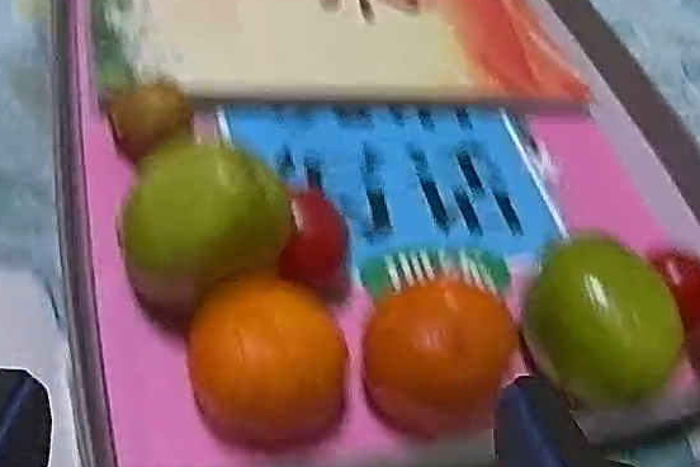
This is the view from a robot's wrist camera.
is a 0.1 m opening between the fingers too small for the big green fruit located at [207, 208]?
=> No.
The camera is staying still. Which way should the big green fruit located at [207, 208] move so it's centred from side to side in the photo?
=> right
